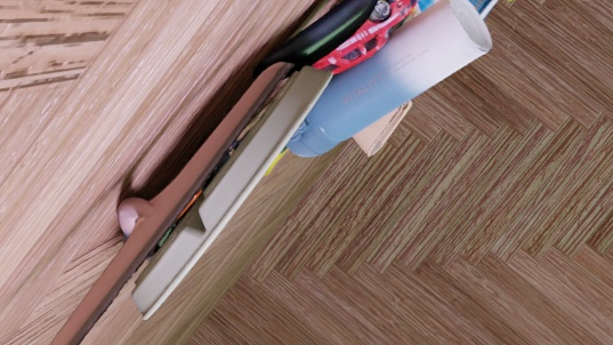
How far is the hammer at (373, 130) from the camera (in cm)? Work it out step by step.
Edges: (376, 4), (376, 152)
True size across the view ≈ 18.0 cm
Apparent size = 152 − 4 = 148 px
Focal length ≈ 1050 px
Depth = focal length × true size ÷ apparent size = 1050 × 18.0 ÷ 148 = 127.7 cm
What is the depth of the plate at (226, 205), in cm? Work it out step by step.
Edges: (318, 69), (138, 309)
True size across the view ≈ 22.7 cm
Apparent size = √((318 − 138)² + (309 − 69)²) = 300 px
Depth = focal length × true size ÷ apparent size = 1050 × 22.7 ÷ 300 = 79.5 cm
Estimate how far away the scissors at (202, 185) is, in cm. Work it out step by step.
Edges: (253, 126), (147, 252)
True size across the view ≈ 15.2 cm
Apparent size = √((253 − 147)² + (252 − 126)²) = 165 px
Depth = focal length × true size ÷ apparent size = 1050 × 15.2 ÷ 165 = 96.7 cm
